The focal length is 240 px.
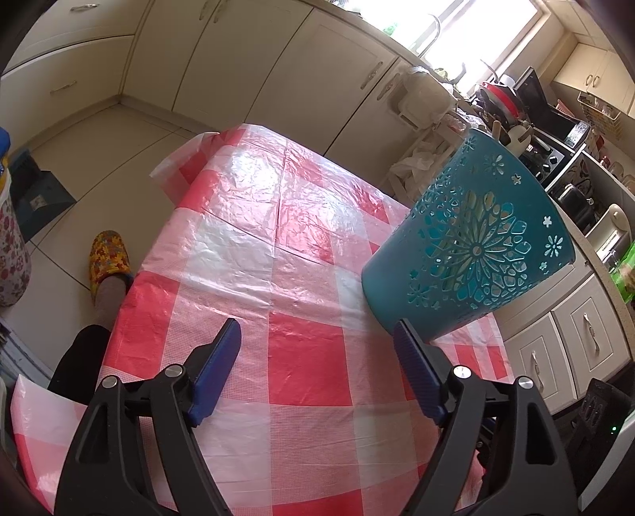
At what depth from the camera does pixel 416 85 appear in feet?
2.08

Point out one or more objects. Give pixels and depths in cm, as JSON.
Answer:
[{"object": "teal cut-out utensil holder", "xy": [472, 238], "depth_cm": 13.0}, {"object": "red-checked tablecloth", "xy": [254, 222], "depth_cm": 18.4}]

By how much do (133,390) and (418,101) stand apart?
3.093 feet

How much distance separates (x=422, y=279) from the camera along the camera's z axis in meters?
0.16

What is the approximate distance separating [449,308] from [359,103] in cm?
91.9

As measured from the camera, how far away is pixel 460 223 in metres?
0.14

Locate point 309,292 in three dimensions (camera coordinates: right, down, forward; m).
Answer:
(-0.004, 0.024, 0.174)

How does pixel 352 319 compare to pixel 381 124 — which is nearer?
pixel 352 319

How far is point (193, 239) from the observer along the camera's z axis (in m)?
0.14

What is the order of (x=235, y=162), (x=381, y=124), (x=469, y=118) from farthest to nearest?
(x=381, y=124), (x=469, y=118), (x=235, y=162)

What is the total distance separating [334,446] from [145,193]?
827 millimetres

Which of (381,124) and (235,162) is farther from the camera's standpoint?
(381,124)

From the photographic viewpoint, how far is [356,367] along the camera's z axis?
0.507ft

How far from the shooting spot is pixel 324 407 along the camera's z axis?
12.3cm

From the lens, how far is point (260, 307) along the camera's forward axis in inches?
5.66

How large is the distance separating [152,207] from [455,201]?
774 mm

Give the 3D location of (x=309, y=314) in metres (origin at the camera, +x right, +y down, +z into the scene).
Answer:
(-0.004, 0.038, 0.162)

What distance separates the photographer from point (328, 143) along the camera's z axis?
949mm
